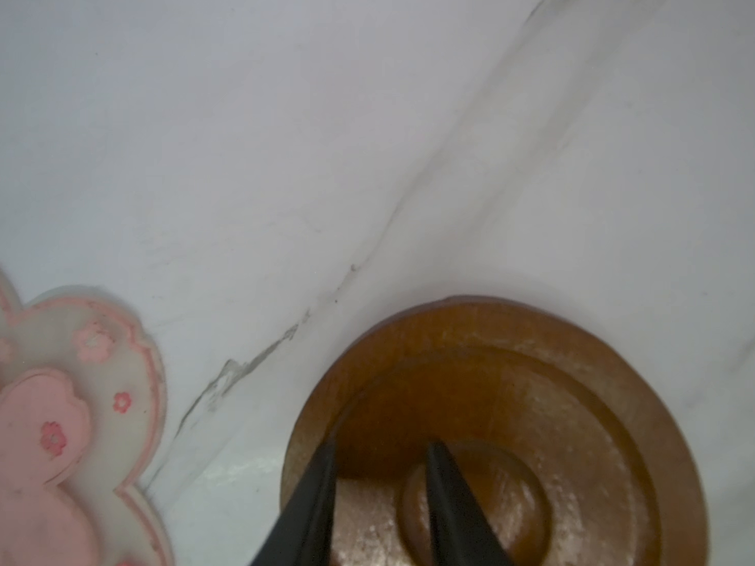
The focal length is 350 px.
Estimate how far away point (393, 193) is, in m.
0.101
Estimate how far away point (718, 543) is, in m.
0.092
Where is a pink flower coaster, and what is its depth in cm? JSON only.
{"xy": [34, 397], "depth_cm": 12.0}
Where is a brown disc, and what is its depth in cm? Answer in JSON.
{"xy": [479, 374], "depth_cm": 8.6}
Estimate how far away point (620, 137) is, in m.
0.092
